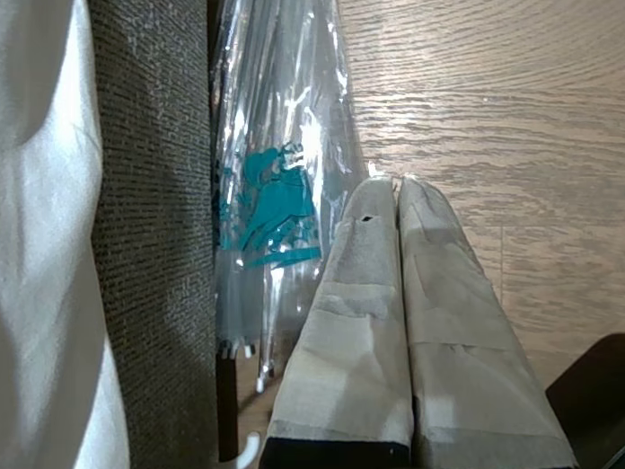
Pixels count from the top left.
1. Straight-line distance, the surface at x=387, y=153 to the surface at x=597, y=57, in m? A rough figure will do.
0.21 meters
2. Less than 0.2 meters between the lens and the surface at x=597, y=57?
no
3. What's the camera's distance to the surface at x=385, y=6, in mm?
541 millimeters
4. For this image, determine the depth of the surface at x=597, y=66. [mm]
526 millimeters
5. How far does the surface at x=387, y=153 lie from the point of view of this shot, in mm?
550 millimeters
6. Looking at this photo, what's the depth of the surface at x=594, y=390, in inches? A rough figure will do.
22 inches
